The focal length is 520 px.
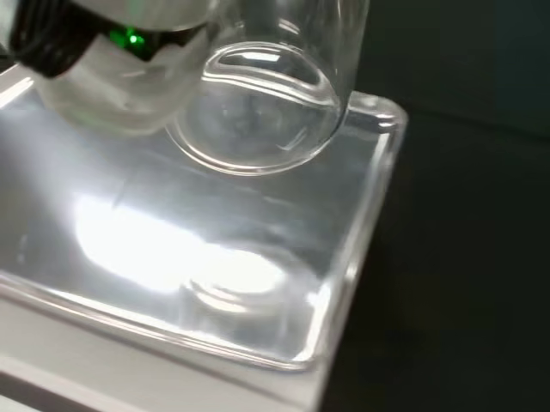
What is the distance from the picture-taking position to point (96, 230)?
0.661 feet

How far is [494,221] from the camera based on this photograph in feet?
1.02

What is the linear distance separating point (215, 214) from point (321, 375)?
0.08m

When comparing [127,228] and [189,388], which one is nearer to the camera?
[189,388]

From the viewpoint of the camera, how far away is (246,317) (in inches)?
7.09

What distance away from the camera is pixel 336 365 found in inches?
9.22

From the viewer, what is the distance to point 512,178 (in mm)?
342

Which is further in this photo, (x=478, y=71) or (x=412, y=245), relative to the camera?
(x=478, y=71)

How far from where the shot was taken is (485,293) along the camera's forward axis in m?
0.27

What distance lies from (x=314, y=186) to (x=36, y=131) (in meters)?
0.12

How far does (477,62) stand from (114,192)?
360 millimetres

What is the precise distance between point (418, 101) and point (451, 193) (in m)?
0.10

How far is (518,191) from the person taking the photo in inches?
13.10

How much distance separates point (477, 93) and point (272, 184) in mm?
263

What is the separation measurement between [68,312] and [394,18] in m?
0.44

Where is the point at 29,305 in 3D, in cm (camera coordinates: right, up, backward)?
(-8.5, -3.4, -18.2)

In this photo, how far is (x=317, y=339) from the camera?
17.9 cm

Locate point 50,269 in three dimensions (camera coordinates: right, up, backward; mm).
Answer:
(-81, -22, -189)

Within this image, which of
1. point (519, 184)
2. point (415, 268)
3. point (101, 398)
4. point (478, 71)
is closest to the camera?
point (101, 398)

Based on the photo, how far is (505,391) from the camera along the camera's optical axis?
9.11 inches

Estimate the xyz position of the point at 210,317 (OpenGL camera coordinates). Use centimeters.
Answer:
(-2.3, -3.8, -18.2)

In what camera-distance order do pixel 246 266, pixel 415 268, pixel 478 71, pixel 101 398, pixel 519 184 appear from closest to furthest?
pixel 101 398, pixel 246 266, pixel 415 268, pixel 519 184, pixel 478 71

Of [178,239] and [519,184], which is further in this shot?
[519,184]
